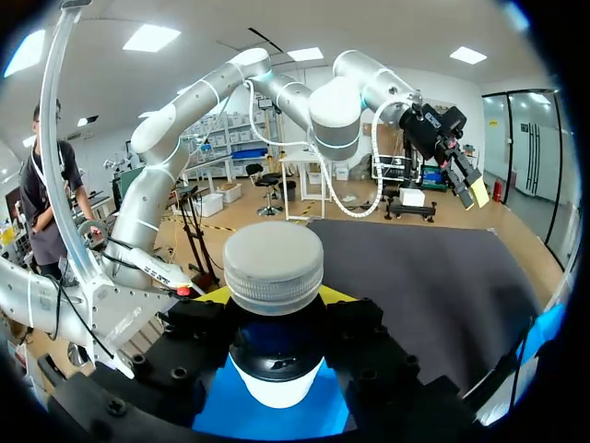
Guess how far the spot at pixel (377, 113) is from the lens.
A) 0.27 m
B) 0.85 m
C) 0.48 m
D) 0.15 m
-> A)
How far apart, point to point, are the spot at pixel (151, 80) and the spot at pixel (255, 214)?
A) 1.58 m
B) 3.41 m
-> B)
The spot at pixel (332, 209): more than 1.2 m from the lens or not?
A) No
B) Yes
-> B)
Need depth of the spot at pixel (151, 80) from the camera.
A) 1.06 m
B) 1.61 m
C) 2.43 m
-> C)
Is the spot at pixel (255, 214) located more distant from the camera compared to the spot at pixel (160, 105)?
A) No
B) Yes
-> A)
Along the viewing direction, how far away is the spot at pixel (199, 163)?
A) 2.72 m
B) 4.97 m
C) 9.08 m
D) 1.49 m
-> A)
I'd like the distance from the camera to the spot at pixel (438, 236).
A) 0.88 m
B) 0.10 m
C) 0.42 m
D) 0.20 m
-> C)
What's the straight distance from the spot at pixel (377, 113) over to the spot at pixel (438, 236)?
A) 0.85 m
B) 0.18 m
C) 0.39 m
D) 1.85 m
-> C)
